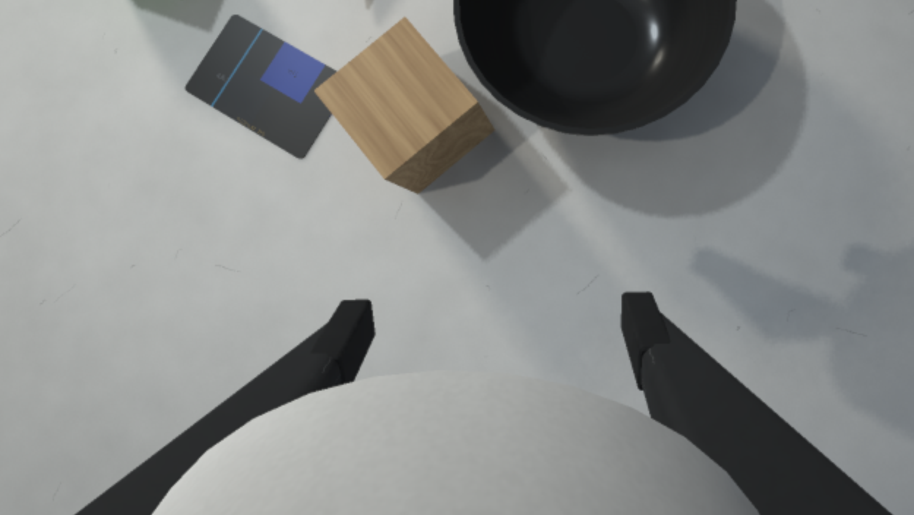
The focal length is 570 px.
How far is the card beyond where the jaws currently end, along the gripper axis? -> About 20.7 centimeters.
Should the end effector go left or right so it's aligned with the block near [405, 108]? -> It's left for the block near [405, 108].
Where does the bowl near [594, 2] sit laterally compared with the fingertips? -> 4.5 centimeters to the right, more or less.
Up or down relative to the camera picture to get the arm pointing at the card? -> Up, as the camera sees it.
